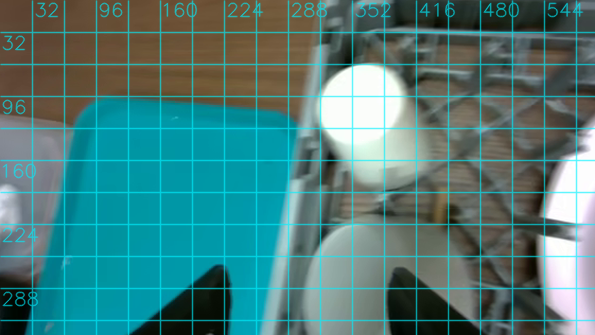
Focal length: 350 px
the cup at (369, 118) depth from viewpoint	8.4 in
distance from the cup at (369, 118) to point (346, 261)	3.7 in
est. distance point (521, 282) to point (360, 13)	9.7 in
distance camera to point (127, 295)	15.0 in
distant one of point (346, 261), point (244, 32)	point (244, 32)
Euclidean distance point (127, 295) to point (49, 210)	6.1 in
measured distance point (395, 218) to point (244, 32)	10.4 in
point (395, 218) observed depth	9.2 in
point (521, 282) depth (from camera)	10.2 in
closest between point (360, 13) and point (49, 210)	point (360, 13)
